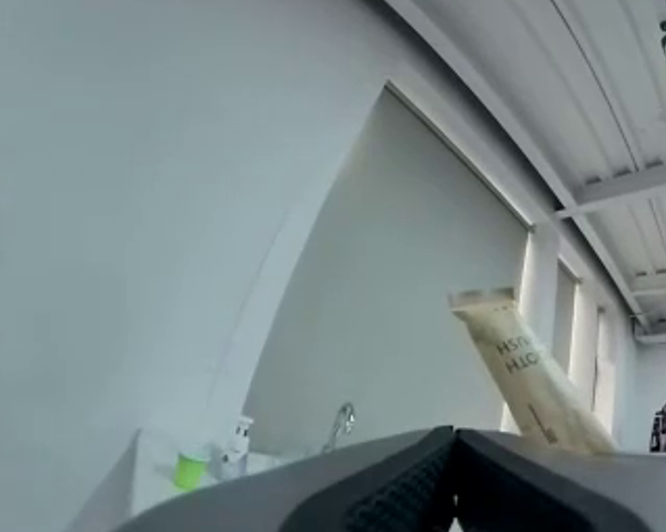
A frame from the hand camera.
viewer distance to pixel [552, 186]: 1.84 m
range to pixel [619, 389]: 2.37 m
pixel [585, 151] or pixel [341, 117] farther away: Pixel [585, 151]
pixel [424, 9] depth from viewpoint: 1.29 m
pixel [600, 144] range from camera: 1.53 m
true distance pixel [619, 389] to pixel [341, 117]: 3.84 m
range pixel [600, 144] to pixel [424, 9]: 1.45 m
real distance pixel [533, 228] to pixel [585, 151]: 0.73 m
